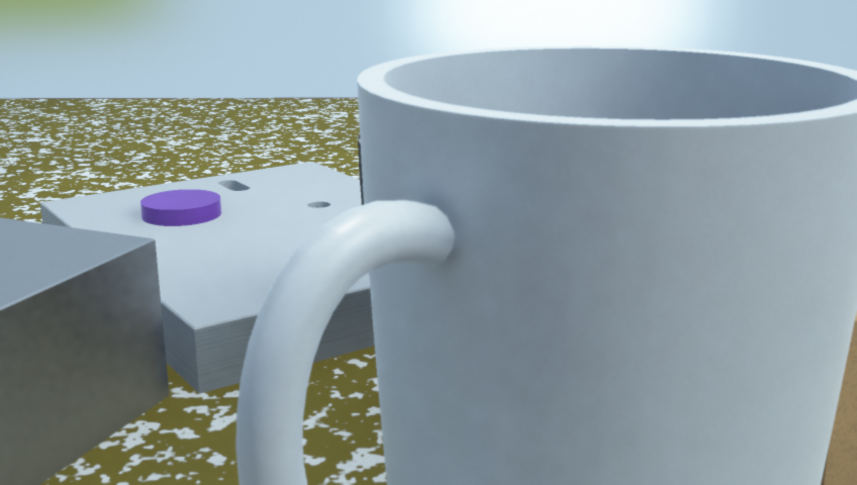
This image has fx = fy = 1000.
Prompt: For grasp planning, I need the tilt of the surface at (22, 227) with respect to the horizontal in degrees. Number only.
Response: 0

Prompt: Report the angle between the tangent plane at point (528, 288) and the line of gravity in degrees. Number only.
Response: 2

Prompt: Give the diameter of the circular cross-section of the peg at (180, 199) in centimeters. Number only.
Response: 3.1

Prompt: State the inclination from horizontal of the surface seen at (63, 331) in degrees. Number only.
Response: 90

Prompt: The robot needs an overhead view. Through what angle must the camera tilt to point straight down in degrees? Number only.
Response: 72

